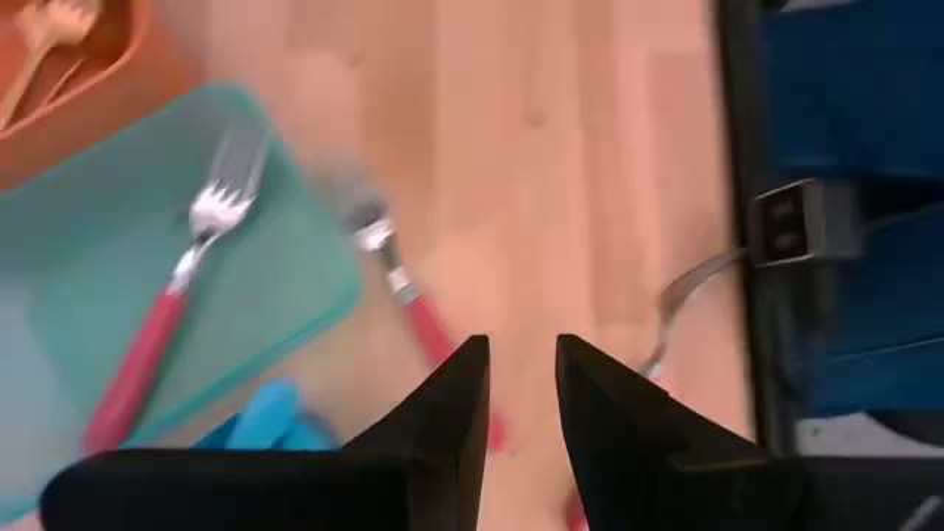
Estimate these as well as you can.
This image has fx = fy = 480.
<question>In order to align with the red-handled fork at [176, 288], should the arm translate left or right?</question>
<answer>Left, that's it.</answer>
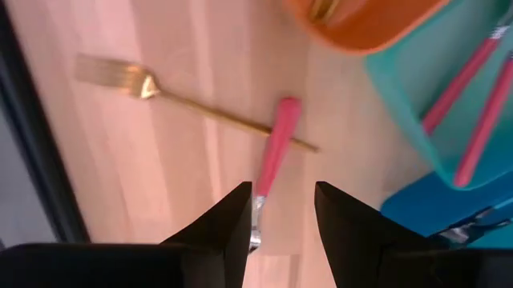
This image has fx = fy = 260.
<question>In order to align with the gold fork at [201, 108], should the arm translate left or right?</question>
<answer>Left, that's it.</answer>
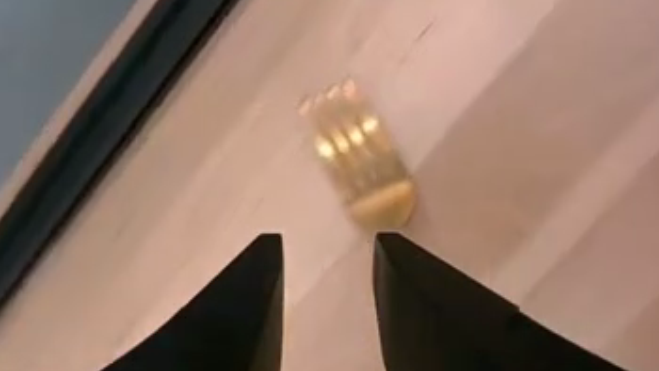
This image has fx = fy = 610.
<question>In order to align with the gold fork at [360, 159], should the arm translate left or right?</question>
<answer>Right, that's it.</answer>
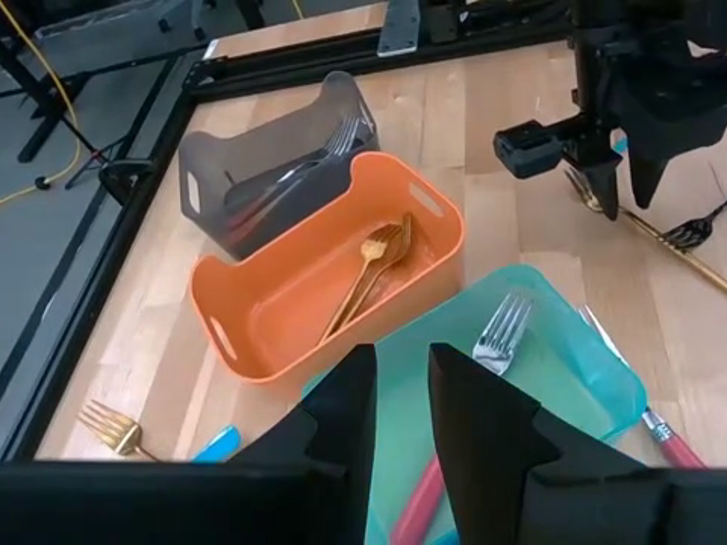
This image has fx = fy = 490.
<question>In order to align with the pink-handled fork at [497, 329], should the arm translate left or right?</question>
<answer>Right, that's it.</answer>
